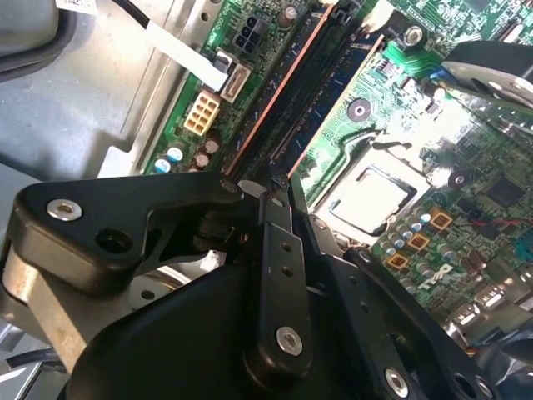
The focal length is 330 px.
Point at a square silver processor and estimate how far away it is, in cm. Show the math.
Position in the image: (378, 187)
Edges: (337, 231), (403, 162)
Size in the image = √((403 - 337)² + (231 - 162)²) = 95 px
Physical size ≈ 5.5 cm
Depth = focal length · physical size / size in the image = 330 · 5.5 / 95 = 19.1 cm
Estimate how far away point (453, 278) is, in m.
0.23
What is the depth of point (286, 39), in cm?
14.7
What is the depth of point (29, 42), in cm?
16.2
